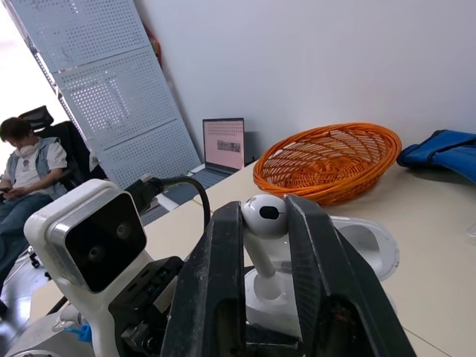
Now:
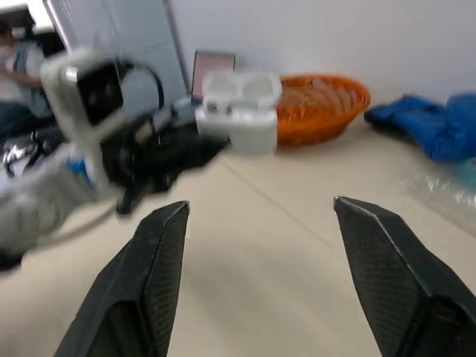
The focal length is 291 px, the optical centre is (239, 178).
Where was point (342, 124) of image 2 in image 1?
[377, 175]
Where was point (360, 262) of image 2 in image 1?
on the gripper
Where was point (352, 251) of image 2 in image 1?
on the gripper
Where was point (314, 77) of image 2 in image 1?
[331, 129]
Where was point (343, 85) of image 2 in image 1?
[365, 131]
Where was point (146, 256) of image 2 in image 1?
on the gripper
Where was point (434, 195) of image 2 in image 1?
out of view
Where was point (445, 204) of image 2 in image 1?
out of view
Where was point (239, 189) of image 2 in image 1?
hidden
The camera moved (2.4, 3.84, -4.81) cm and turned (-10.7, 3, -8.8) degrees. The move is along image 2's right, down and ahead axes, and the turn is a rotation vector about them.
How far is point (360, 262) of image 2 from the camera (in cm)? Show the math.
In image 1: it moves with the camera, so can't triangulate
Depth by eye ≈ 8.4 cm
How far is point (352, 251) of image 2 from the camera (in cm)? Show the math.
In image 1: it moves with the camera, so can't triangulate
Depth by eye ≈ 9.1 cm
